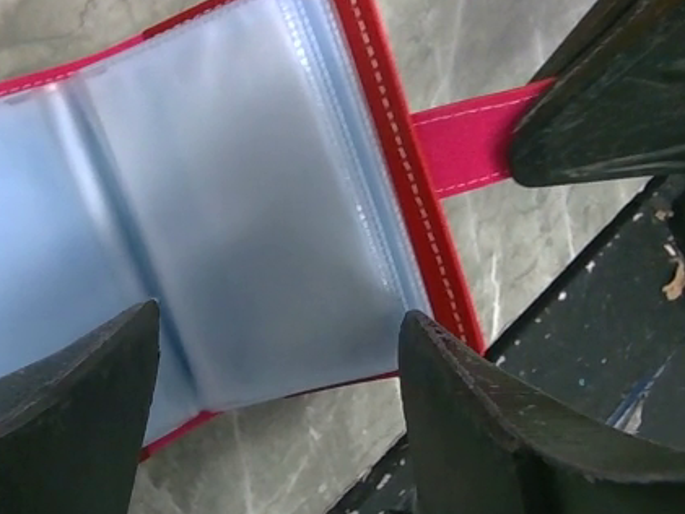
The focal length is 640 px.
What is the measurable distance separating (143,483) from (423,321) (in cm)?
9.5

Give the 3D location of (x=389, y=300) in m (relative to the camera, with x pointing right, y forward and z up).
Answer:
(0.011, 0.152, -0.010)

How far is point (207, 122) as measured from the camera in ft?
0.490

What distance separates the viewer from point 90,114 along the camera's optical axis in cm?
15.7

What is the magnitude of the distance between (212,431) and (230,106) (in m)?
0.093

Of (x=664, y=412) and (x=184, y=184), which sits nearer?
(x=184, y=184)

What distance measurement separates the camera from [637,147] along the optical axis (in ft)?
0.431

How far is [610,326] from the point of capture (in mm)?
274

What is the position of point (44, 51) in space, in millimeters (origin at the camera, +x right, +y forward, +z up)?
(-77, 158, 53)

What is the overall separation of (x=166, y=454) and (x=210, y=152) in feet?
0.282

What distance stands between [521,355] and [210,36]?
0.548ft

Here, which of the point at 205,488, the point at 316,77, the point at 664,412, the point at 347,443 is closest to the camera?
the point at 316,77

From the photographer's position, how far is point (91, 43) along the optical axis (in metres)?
0.165

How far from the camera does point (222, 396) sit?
0.166m

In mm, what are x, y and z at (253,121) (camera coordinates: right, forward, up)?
(-21, 147, 32)

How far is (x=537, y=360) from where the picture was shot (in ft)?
0.825

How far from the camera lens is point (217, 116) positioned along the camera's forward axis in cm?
14.8

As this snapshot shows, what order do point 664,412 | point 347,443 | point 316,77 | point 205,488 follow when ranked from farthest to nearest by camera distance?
1. point 664,412
2. point 347,443
3. point 205,488
4. point 316,77

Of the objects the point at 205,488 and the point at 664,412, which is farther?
the point at 664,412

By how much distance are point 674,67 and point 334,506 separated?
15.6 cm

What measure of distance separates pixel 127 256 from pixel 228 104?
0.048m

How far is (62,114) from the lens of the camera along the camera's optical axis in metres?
0.157

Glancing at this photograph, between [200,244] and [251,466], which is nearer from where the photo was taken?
[200,244]
